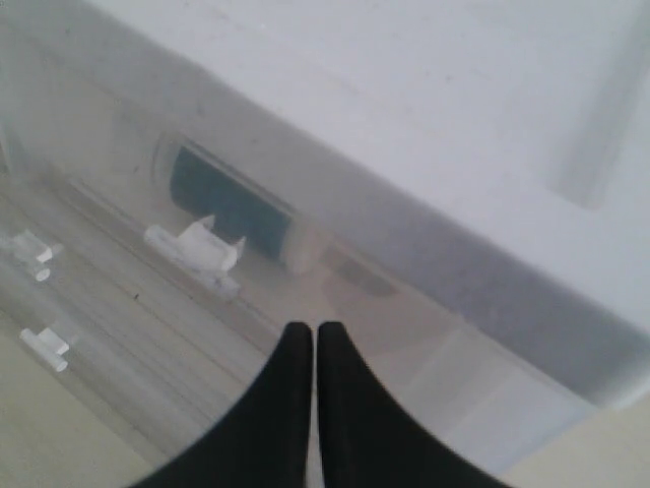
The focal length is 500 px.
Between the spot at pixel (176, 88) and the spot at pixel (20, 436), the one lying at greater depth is the spot at pixel (20, 436).
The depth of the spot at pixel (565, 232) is 7 centimeters.
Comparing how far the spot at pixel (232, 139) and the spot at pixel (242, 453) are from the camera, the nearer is the spot at pixel (242, 453).
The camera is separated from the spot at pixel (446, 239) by 8 centimeters.
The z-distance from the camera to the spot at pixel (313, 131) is 8 centimeters.
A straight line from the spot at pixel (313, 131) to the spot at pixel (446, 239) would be 3 centimeters long.
